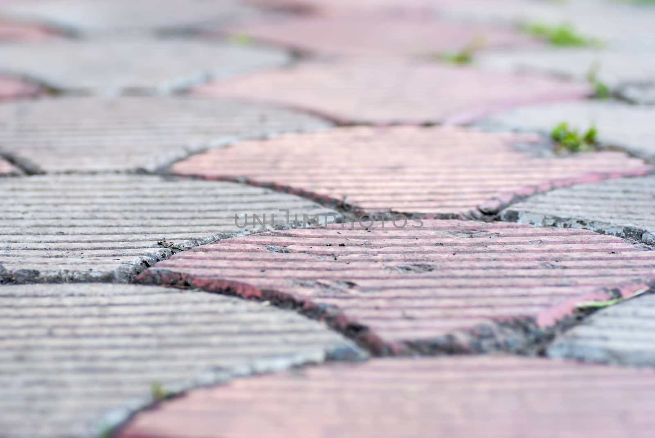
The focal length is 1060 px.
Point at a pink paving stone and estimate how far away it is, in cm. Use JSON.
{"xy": [407, 169], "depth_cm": 43.3}
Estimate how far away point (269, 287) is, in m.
0.34
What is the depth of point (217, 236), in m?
0.38
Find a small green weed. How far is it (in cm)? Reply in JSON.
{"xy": [559, 34], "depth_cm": 71.1}
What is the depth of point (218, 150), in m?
0.46
